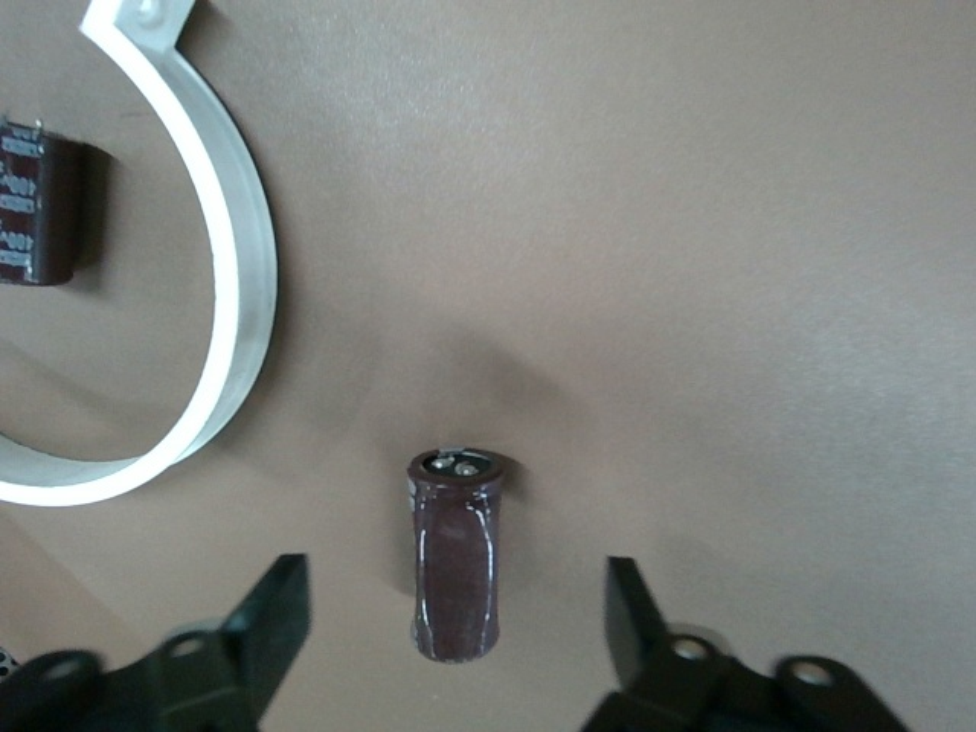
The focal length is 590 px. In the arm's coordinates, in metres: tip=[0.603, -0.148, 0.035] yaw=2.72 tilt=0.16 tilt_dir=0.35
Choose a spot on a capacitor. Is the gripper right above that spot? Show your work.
Capacitor: at (455, 481)
Going straight down, the gripper lands at: (463, 570)
Gap right in the picture ≈ -0.002 m
Gap up in the picture ≈ 0.027 m
Picture right, in the arm's axes = (cos(yaw), sin(yaw)) = (cos(2.72), sin(2.72)) = (-0.912, 0.409)
Picture up, in the arm's axes = (-sin(yaw), cos(yaw)) = (-0.409, -0.912)
Move = gap right × picture right + gap up × picture up = -0.002 × (-0.912, 0.409) + 0.027 × (-0.409, -0.912) = (-0.009, -0.025) m
Goal = tip + move = (0.603, -0.148) + (-0.009, -0.025) = (0.594, -0.173) m
Length of the move = √((-0.009)² + (-0.025)²) = 0.027 m
Lined up (within 0.02 m)? 0.027 ≥ 0.02, so no
